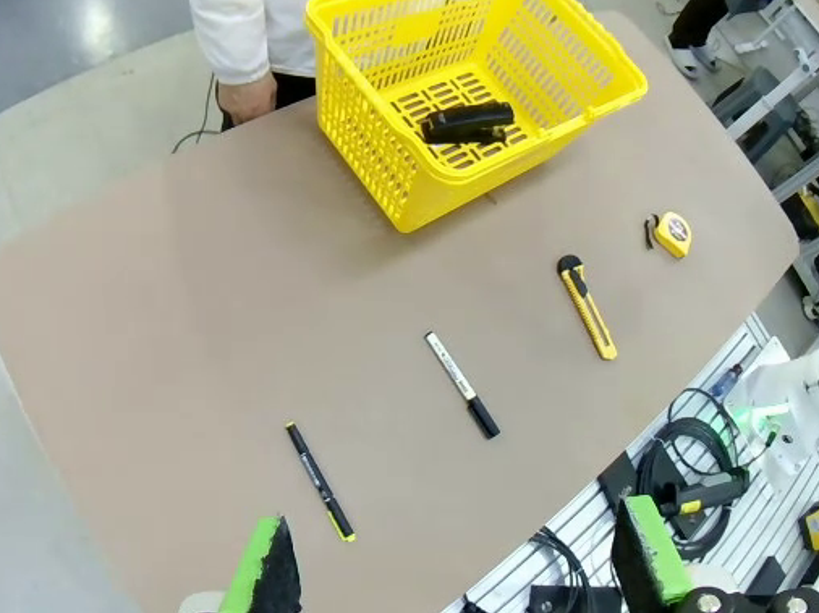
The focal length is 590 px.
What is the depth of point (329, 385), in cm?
60.8
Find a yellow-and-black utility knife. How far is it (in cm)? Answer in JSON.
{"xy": [588, 304], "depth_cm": 72.1}
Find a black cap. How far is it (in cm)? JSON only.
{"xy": [483, 418], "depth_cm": 63.8}
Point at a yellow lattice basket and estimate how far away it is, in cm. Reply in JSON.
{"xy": [468, 76], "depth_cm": 78.9}
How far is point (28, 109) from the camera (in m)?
1.514
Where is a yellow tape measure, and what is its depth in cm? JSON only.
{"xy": [670, 232], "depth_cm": 79.2}
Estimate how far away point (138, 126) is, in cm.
161.5
